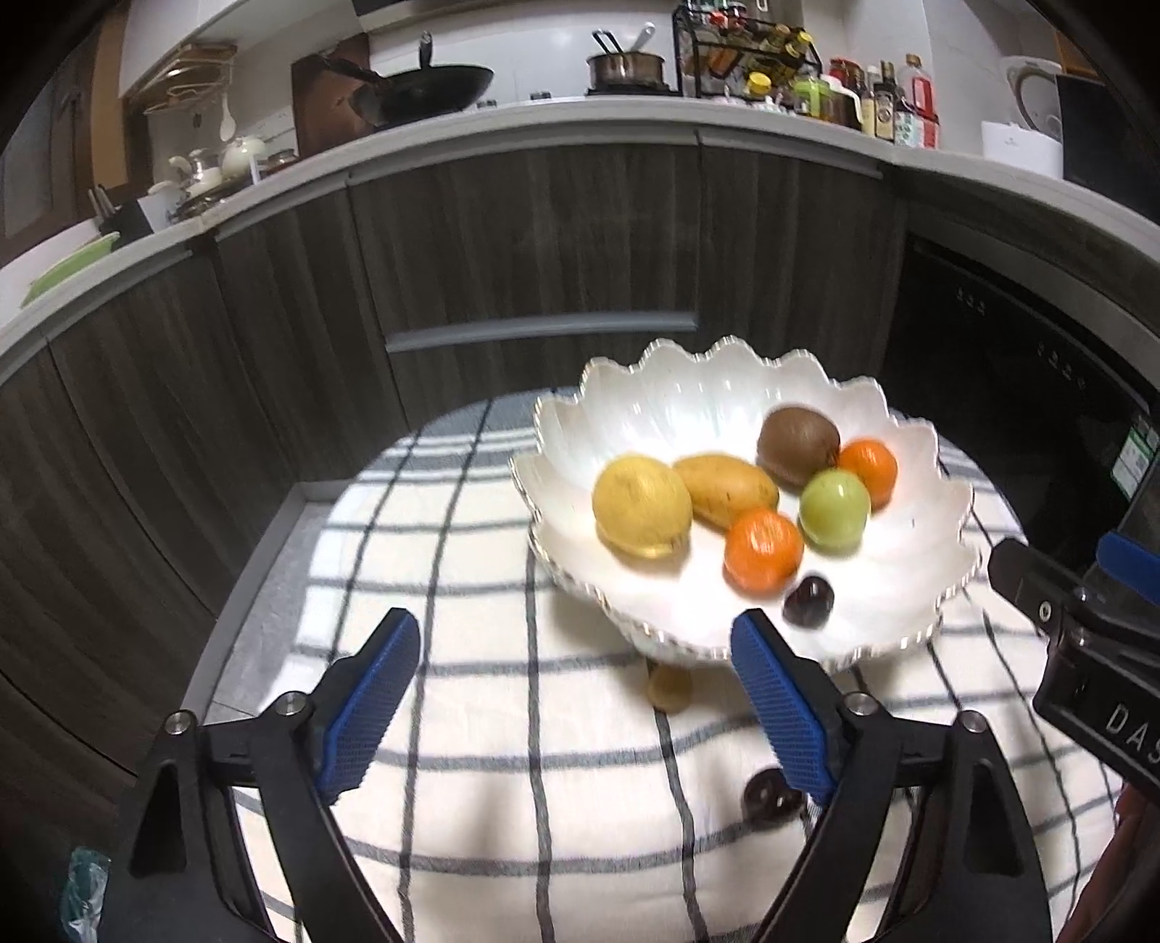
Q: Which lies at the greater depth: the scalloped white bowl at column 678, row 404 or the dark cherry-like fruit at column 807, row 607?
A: The scalloped white bowl.
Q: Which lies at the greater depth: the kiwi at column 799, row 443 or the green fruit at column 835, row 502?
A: The kiwi.
